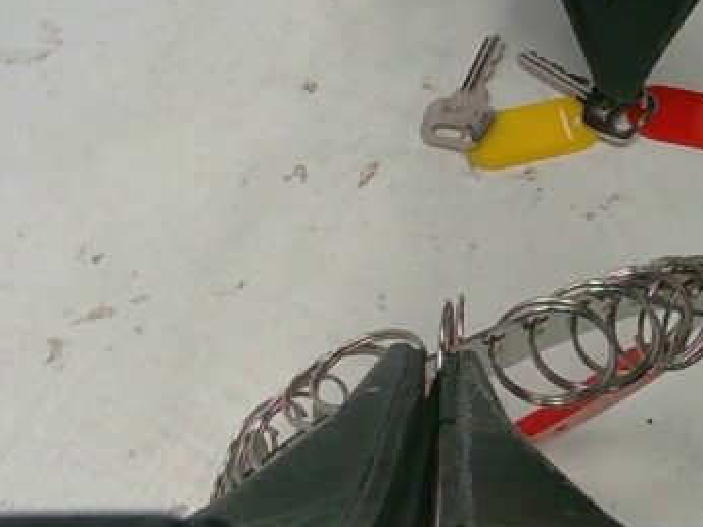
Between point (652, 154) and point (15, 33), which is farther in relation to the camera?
point (15, 33)

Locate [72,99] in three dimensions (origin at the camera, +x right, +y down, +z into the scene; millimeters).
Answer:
(-100, -60, 337)

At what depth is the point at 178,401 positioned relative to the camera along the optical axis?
0.27 m

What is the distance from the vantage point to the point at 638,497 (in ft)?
0.77

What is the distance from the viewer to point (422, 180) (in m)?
0.30

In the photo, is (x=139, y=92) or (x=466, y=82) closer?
(x=466, y=82)

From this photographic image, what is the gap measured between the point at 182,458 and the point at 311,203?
0.300 feet

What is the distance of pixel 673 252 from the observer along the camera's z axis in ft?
0.88

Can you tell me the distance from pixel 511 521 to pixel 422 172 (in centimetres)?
22.8

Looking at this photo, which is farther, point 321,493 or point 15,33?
point 15,33

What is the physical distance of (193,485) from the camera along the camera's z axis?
25.9 cm

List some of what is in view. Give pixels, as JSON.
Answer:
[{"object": "keyring", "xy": [607, 325]}]

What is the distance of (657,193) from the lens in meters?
0.28

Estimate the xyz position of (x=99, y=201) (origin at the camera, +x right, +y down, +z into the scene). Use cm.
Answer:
(-8.4, -2.1, 31.3)

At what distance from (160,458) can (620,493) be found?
0.13 m

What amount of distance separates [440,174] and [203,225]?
0.264 feet

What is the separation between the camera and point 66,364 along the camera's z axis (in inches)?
11.20

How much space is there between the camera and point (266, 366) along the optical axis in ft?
0.90
